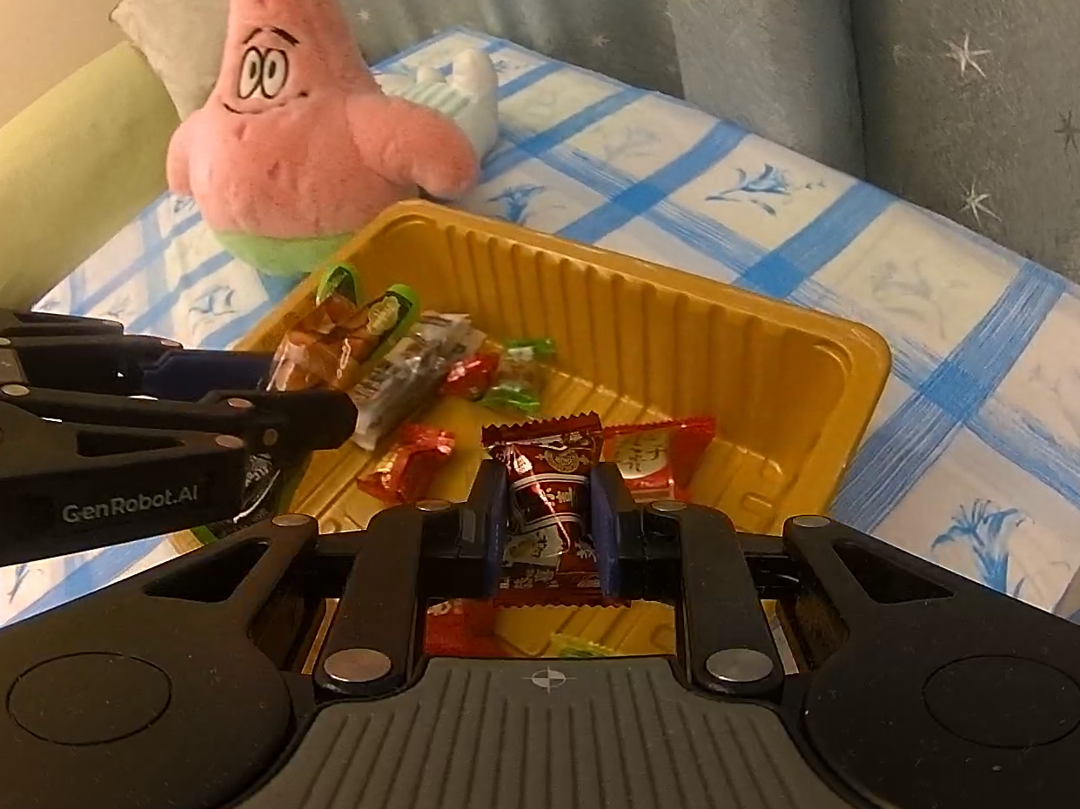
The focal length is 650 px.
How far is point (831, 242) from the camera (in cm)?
33.9
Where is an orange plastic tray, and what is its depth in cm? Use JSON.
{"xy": [653, 342], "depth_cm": 27.3}
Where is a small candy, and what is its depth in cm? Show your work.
Position in the image: (420, 451)
Endpoints: (379, 500), (441, 430)
Size in the image = sqrt((441 - 379)^2 + (500 - 430)^2) = 94 px
True size ≈ 4.4 cm
Depth = focal length * true size / size in the image = 650 * 4.4 / 94 = 30.4 cm
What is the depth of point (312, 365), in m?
0.205
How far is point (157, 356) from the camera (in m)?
0.185
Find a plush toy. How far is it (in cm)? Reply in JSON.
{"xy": [295, 150], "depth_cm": 35.1}
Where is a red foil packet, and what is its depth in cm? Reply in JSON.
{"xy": [551, 562], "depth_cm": 12.6}
